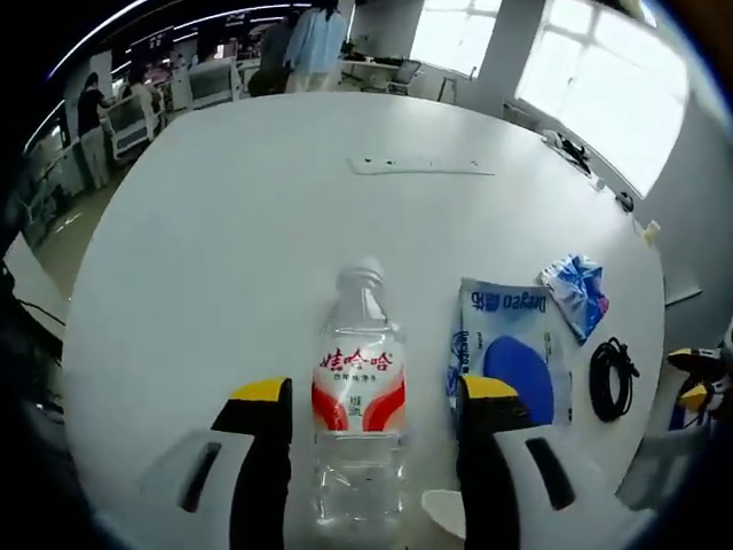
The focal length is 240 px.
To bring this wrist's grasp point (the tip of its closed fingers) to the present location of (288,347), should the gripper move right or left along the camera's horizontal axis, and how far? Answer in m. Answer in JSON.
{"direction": "left", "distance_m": 0.060}

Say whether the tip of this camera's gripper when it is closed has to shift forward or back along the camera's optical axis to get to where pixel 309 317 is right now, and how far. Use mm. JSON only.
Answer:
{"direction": "forward", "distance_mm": 55}

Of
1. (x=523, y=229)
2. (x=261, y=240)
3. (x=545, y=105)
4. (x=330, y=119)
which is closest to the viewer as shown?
(x=261, y=240)

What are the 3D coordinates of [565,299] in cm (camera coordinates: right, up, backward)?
(22.7, -3.2, -22.0)

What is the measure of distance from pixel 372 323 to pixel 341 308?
0.069ft

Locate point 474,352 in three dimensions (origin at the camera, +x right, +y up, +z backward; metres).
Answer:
(0.078, -0.062, -0.170)

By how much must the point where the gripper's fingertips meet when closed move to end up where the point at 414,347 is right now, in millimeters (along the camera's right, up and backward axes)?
(33, -7, -52)

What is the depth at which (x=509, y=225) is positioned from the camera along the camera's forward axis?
1.002ft

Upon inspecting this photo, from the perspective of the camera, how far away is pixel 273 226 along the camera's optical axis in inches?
9.08

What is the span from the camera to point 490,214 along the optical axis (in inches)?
12.24

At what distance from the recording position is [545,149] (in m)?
0.826

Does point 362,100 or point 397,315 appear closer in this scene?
point 397,315

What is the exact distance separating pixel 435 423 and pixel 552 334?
5.94 inches

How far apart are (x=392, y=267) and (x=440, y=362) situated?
0.096 m

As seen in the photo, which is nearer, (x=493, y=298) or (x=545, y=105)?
(x=493, y=298)

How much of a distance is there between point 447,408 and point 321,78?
8.078ft

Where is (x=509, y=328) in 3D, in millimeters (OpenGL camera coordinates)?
(120, -50, -187)

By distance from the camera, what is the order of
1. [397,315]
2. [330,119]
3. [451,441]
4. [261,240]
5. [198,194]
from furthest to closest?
[330,119], [198,194], [261,240], [397,315], [451,441]

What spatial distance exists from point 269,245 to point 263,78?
2.536 meters

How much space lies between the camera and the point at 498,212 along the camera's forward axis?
1.048ft

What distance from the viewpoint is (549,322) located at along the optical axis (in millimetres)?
192

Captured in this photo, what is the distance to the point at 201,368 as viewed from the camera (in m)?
0.137

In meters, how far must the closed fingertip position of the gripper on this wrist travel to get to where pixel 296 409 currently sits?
0.065

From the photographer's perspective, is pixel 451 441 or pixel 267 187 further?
pixel 267 187

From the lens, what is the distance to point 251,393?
8.2 centimetres

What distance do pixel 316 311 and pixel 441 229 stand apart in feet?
0.552

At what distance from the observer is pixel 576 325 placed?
202mm
